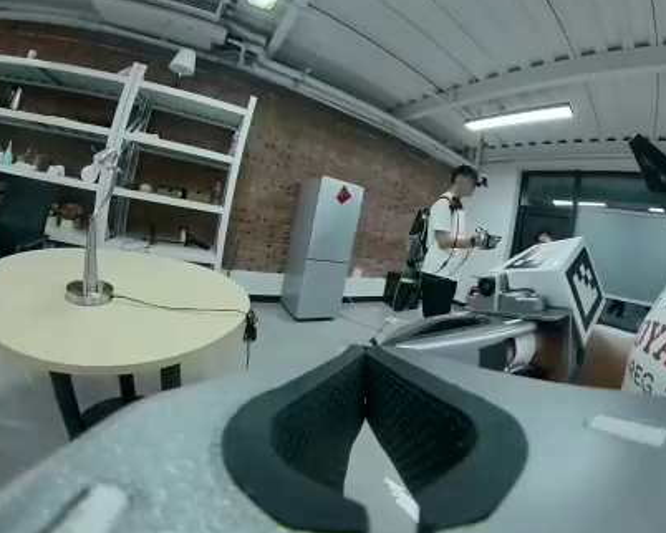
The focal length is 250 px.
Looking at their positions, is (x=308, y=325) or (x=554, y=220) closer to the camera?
(x=308, y=325)

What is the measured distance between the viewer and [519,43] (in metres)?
1.152

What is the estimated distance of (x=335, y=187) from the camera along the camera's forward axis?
7.529 ft

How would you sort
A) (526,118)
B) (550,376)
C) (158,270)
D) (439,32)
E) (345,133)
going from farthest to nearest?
(345,133)
(526,118)
(439,32)
(158,270)
(550,376)

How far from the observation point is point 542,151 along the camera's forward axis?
2610 millimetres

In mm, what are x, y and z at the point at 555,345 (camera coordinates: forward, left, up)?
(155, -173, -70)

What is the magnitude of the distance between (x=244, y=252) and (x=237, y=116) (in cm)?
136.4

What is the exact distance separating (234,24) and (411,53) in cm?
165.5

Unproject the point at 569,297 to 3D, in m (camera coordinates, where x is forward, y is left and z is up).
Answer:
(0.149, -0.182, -0.031)

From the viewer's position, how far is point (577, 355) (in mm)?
148

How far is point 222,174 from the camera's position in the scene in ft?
7.516

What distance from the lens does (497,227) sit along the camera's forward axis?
346.4 cm

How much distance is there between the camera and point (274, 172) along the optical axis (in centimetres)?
254.9

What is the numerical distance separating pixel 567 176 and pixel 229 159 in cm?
435.1

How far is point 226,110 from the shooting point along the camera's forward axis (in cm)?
165.6

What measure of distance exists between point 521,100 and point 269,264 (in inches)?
130.67

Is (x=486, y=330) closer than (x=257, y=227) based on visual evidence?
Yes

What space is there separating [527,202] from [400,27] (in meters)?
3.232

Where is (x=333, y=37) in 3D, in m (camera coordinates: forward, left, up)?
(1.734, 0.040, 2.095)

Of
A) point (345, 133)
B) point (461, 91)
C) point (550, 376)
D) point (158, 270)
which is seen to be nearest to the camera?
point (550, 376)

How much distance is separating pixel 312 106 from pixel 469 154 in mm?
2784

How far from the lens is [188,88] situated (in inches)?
75.47

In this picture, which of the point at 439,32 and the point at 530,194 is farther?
the point at 530,194
